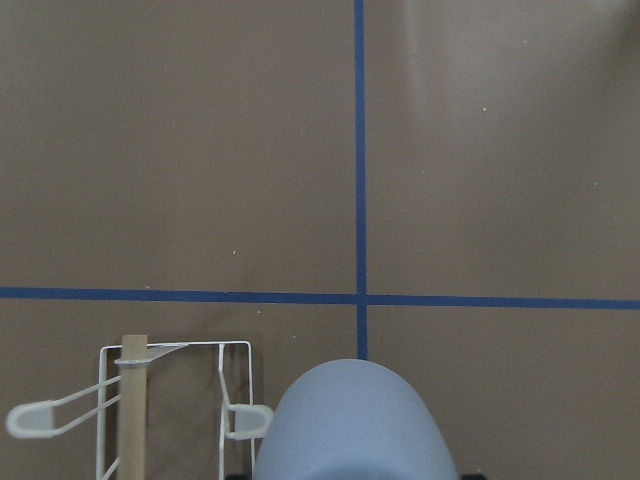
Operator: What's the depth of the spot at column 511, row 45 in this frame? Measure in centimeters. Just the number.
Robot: 53
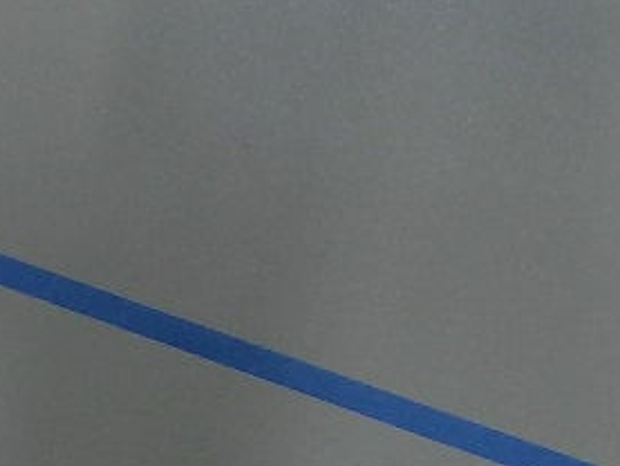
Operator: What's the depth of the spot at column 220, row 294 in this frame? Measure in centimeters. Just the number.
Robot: 36
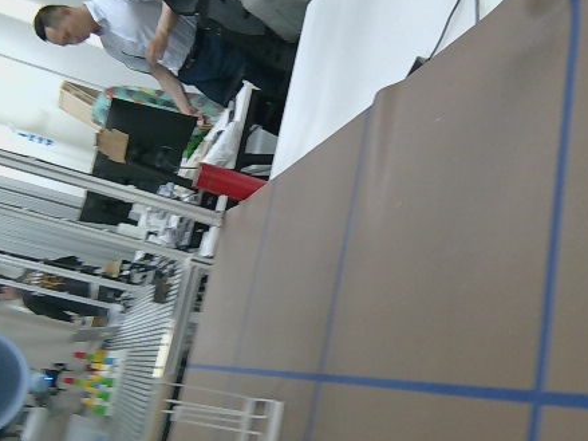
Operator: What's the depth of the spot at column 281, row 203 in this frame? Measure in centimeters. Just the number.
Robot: 120
